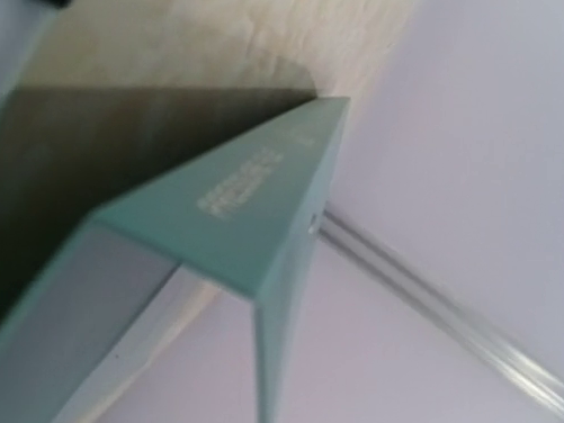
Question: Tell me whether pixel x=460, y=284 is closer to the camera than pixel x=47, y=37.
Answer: no

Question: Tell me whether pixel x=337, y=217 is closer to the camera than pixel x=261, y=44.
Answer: no

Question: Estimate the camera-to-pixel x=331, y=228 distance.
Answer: 66.3 centimeters

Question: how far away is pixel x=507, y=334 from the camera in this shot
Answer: 62.7 centimeters

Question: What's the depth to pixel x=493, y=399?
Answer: 62.0 centimeters

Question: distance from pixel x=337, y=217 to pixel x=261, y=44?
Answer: 45.4 centimeters

